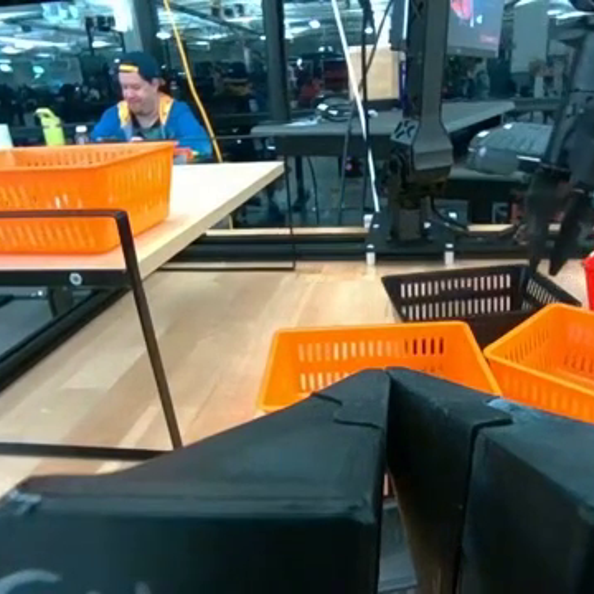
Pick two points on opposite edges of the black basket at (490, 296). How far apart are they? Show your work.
Physical span ≈ 17.2 cm
Edge pixels: (397, 315), (577, 298)
Apparent span = √((577 - 397)² + (315 - 298)²) = 181 px
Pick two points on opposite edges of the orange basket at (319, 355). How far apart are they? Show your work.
Physical span ≈ 15.5 cm
Edge pixels: (266, 371), (480, 354)
Apparent span = √((480 - 266)² + (371 - 354)²) = 215 px
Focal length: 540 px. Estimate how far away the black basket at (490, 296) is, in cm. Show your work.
Distance = focal length · physical span / apparent span = 540 · 17.2 / 181 = 51.3 cm
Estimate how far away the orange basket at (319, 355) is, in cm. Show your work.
Distance = focal length · physical span / apparent span = 540 · 15.5 / 215 = 38.9 cm
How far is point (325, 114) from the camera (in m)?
1.288
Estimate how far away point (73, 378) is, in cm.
51.1
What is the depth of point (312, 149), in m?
1.171
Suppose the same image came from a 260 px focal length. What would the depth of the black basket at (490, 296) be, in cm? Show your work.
Distance = focal length · physical span / apparent span = 260 · 17.2 / 181 = 24.7 cm
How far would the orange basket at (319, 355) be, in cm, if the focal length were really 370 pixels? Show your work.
Distance = focal length · physical span / apparent span = 370 · 15.5 / 215 = 26.7 cm
